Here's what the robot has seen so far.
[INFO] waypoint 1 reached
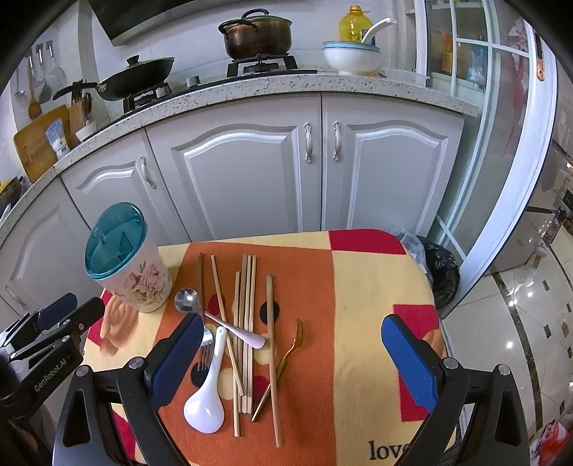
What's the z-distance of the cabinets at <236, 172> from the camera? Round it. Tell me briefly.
54 centimetres, roughly.
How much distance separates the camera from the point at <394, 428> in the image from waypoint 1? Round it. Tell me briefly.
Roughly 17 centimetres from the viewpoint.
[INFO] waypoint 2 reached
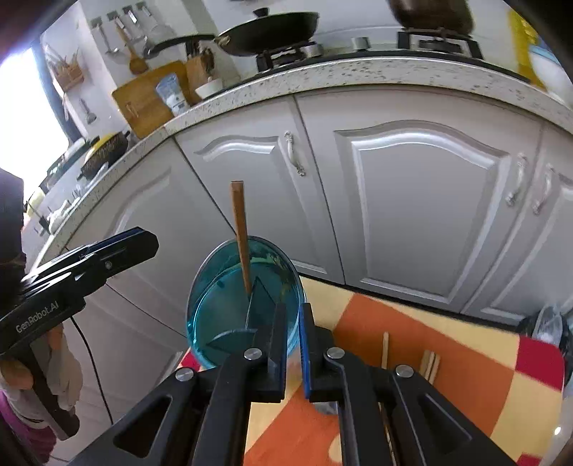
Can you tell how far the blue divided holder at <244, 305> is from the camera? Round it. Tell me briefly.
Maybe 23 centimetres.
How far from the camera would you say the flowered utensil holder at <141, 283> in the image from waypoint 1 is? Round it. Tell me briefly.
Approximately 26 centimetres.
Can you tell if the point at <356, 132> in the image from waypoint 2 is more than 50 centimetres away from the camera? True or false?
false
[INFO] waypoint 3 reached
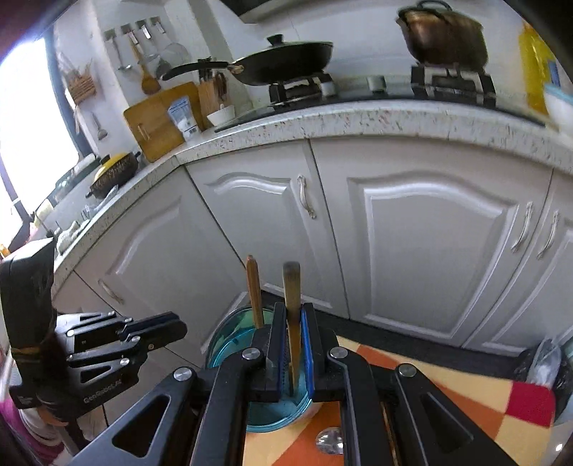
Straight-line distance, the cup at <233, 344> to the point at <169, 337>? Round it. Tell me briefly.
It's about 9 centimetres.
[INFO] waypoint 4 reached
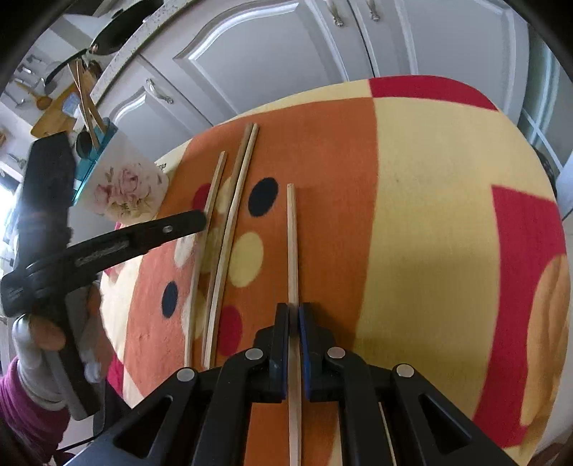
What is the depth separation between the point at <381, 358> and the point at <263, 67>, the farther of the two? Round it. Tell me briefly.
The point at <263, 67> is 25 centimetres farther back.
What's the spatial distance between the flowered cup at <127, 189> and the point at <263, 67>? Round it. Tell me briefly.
Looks like 38 centimetres.
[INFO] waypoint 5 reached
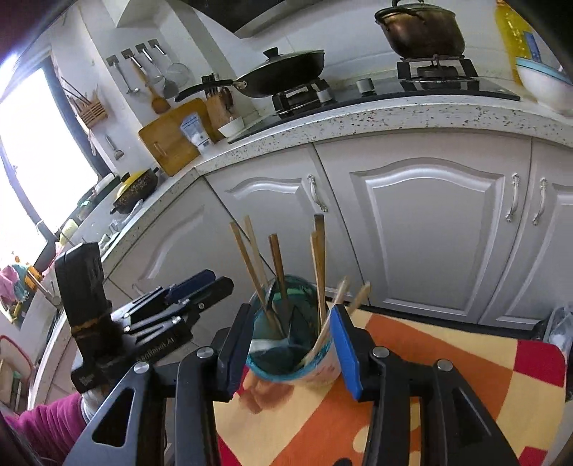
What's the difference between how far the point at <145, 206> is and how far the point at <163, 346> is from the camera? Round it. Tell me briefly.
Roughly 49 centimetres farther from the camera.
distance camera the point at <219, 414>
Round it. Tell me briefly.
31 centimetres from the camera.
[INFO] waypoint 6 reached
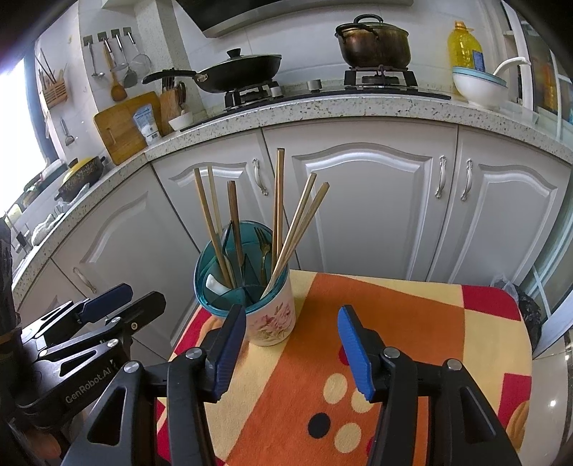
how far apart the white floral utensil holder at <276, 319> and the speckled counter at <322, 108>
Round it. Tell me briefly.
About 39 centimetres apart.
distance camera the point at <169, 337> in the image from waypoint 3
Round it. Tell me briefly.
That's 16 centimetres.
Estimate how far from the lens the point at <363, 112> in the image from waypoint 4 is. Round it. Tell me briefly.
Approximately 16 centimetres.
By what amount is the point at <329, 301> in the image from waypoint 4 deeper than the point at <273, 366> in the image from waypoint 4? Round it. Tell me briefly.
The gap is 5 centimetres.
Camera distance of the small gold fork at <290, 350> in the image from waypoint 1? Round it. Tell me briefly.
25 centimetres or so.
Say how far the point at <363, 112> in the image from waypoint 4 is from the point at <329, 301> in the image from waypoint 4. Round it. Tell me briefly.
I'd say 16 centimetres.
